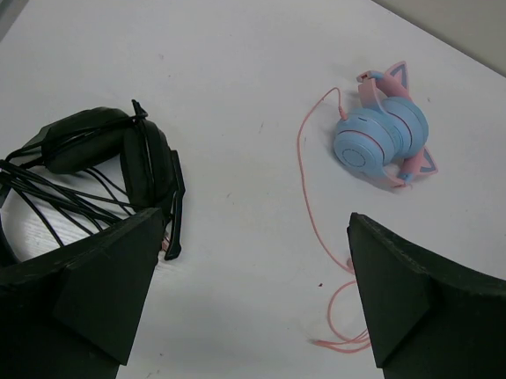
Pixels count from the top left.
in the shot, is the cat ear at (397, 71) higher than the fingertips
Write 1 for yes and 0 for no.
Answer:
1
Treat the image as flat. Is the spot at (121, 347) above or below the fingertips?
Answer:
below
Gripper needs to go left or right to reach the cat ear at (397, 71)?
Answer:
right
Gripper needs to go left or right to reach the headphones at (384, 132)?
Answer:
right
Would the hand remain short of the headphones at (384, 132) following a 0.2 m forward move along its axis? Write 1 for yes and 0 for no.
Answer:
1
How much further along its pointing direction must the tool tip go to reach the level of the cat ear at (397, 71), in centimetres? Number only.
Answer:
35.3
